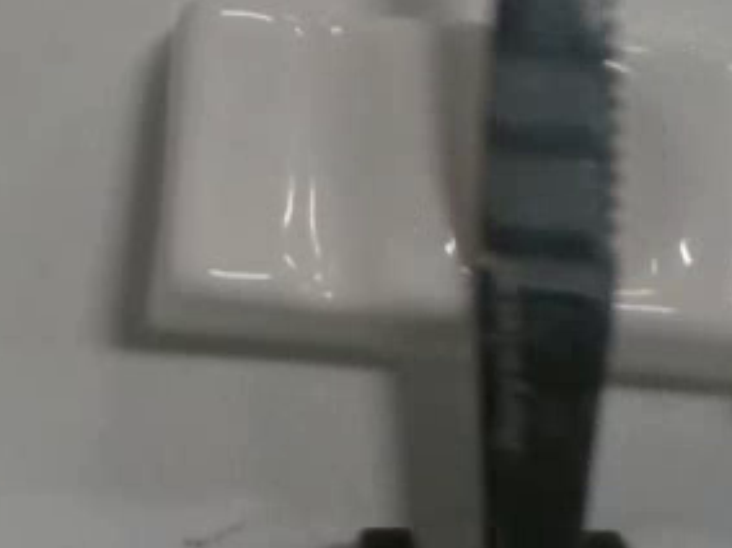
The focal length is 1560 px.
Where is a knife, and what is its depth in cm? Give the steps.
Position in the image: (544, 259)
Endpoints: (474, 258), (614, 260)
Apparent size = √((614 − 474)² + (260 − 258)²) = 140 px
Physical size ≈ 1.6 cm
Depth = focal length × physical size ÷ apparent size = 1560 × 1.6 ÷ 140 = 17.8 cm
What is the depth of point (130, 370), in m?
0.20
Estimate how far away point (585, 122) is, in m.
0.17
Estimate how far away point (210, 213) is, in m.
0.19
